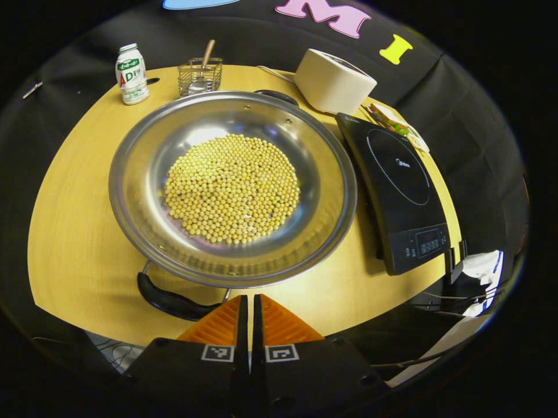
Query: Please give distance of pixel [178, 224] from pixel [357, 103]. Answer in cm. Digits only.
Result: 47.5
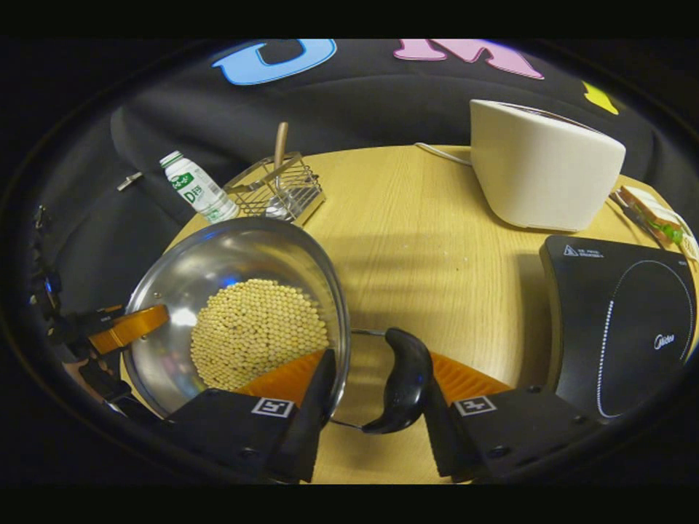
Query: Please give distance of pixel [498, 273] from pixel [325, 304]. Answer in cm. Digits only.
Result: 16.3
